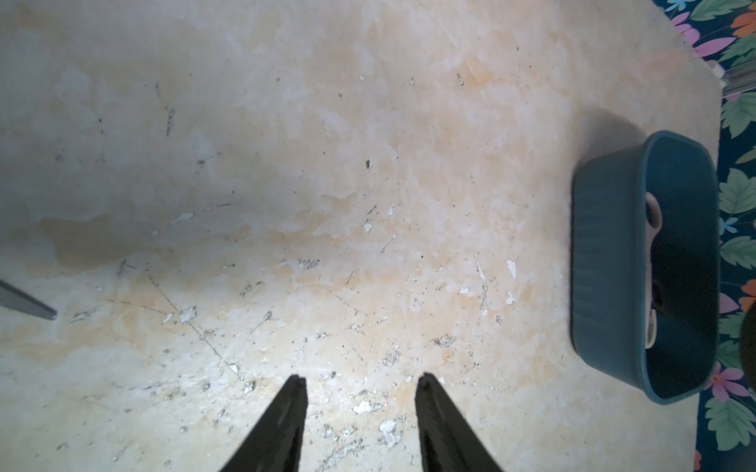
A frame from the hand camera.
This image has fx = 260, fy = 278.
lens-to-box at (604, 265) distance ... 26.0 centimeters.
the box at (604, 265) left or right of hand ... Right.
